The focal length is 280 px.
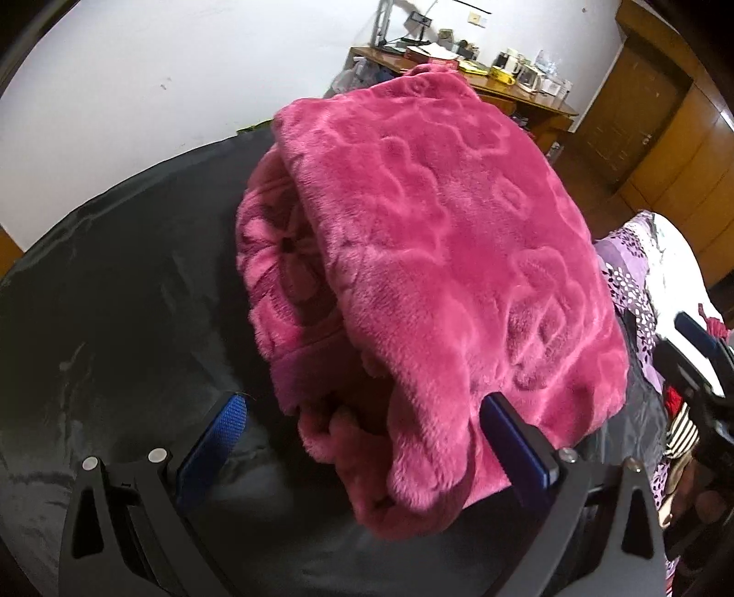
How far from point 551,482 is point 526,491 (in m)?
0.012

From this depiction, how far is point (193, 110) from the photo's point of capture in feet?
2.768

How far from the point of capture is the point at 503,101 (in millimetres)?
1029

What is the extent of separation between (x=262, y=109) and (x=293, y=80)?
21.7 cm

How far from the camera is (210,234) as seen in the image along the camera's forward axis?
24.9 centimetres

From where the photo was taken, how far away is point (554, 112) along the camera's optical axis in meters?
1.294

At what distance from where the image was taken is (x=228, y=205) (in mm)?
264

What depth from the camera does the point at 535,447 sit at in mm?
66

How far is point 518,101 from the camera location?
1.055 m

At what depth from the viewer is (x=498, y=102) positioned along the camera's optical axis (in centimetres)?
103.0

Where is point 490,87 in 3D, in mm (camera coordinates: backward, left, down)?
(-983, -654, -1159)

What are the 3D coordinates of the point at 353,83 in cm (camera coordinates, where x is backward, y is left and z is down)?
(-106.2, 4.4, -114.3)

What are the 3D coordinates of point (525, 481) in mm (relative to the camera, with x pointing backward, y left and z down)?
(-65, -50, 52)

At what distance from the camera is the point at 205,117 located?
91.6cm
